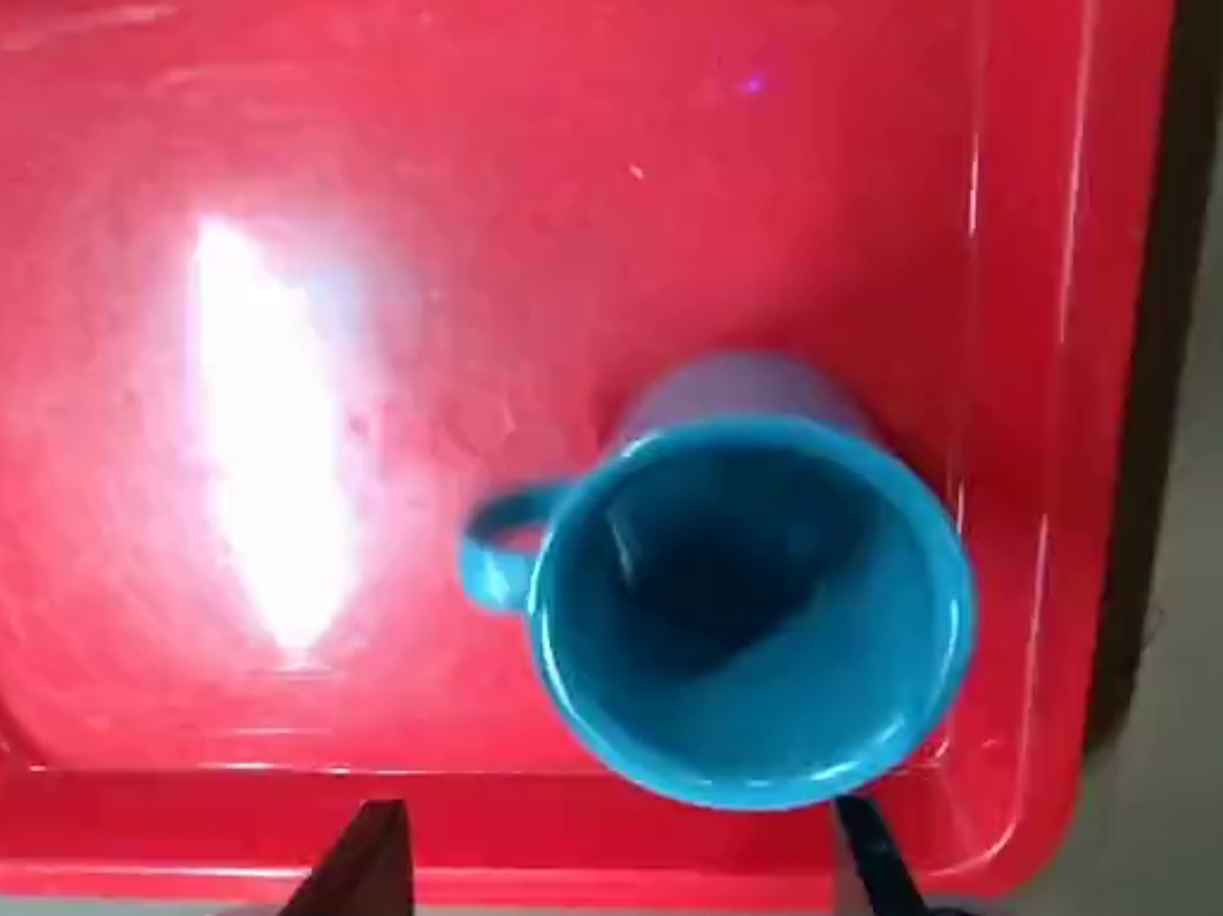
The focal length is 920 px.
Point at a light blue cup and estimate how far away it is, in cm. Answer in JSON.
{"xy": [745, 595], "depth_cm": 22.8}
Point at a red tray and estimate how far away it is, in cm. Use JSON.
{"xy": [317, 231], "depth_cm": 20.5}
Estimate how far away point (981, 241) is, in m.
0.190
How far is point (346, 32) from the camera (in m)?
0.186
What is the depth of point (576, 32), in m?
0.182
